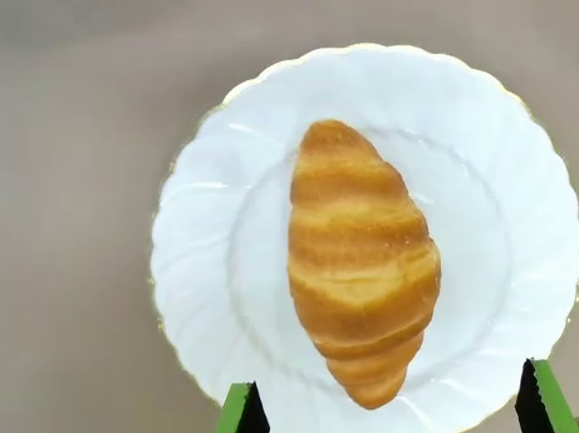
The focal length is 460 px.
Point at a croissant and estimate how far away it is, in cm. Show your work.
Location: (366, 270)
Edge pixels: (288, 264), (440, 264)
Span in pixels = 440 - 288 = 152 px
True span ≈ 6.7 cm
Distance from the camera = focal length * true span / span in pixels = 460 * 6.7 / 152 = 20.3 cm
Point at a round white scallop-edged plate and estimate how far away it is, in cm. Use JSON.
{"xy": [482, 170], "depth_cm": 20.9}
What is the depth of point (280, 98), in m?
0.192
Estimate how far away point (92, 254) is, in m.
0.222
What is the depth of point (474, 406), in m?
0.252
